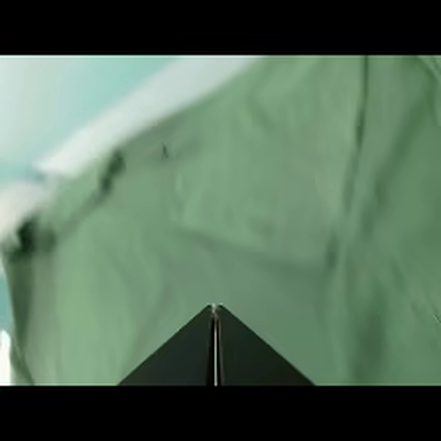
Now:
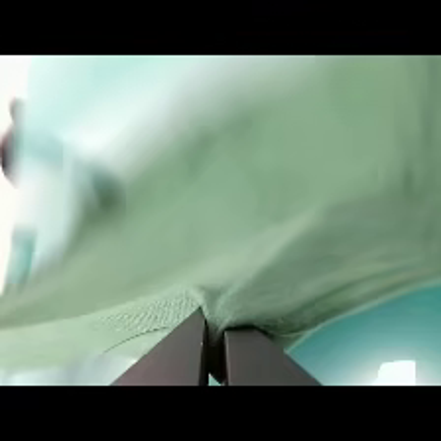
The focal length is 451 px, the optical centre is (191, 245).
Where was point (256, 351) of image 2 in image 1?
on the gripper
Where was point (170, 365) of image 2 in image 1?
on the gripper
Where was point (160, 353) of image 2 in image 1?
on the gripper
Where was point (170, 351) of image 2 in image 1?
on the gripper
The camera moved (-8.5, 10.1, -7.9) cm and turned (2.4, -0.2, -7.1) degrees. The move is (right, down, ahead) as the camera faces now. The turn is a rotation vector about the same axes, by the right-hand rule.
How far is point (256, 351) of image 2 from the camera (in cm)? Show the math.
Same point in image 1: it moves with the camera, so can't triangulate
Estimated depth ≈ 12.6 cm
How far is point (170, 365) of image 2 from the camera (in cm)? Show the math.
Same point in image 1: it moves with the camera, so can't triangulate
Estimated depth ≈ 11.7 cm
